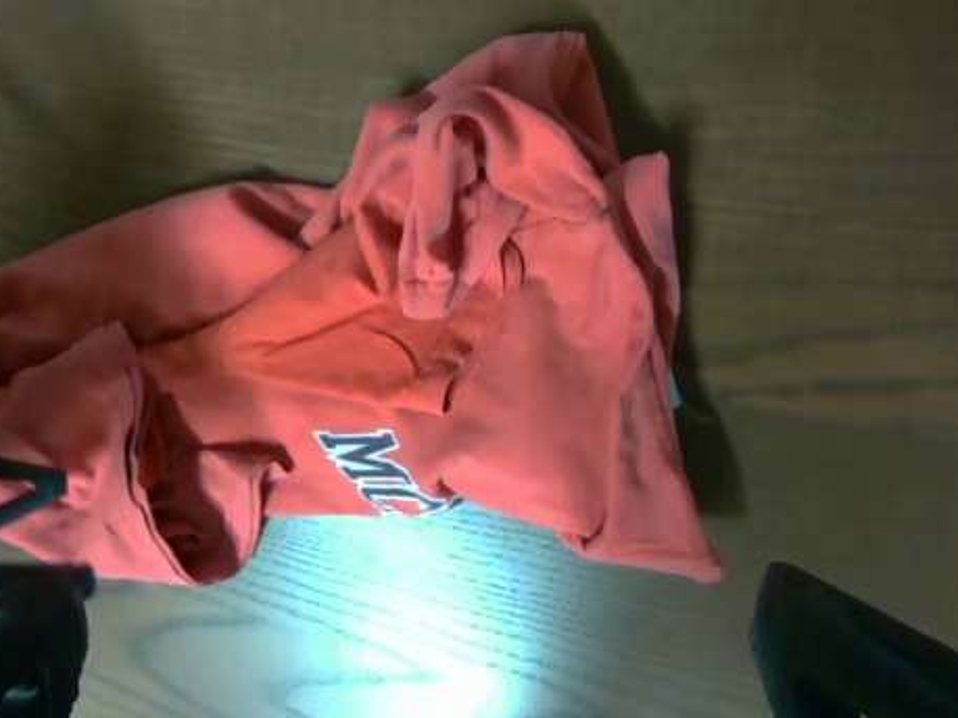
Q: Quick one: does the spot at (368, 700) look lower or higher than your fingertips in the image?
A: lower
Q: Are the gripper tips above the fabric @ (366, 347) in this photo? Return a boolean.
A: false
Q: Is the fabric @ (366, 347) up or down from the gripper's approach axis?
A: down
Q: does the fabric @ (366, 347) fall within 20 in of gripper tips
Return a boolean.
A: true
